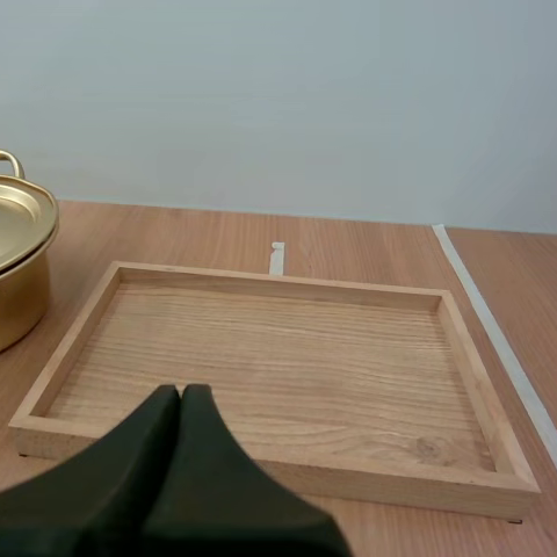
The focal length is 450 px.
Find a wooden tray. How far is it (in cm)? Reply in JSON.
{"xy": [353, 388], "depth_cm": 27.4}
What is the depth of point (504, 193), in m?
0.436
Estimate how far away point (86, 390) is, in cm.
26.8
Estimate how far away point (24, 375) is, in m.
0.288
